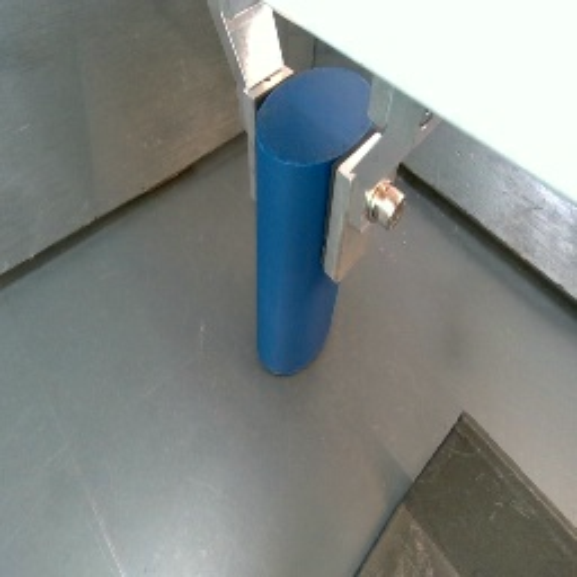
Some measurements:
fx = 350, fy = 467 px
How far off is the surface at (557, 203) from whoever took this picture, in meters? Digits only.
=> 0.216
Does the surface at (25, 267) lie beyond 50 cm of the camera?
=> no
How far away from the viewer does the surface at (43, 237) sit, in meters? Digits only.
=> 0.207
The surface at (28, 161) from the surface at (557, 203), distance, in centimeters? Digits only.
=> 31.7
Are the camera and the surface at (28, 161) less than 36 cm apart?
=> yes
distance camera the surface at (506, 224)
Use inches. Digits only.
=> 9.0
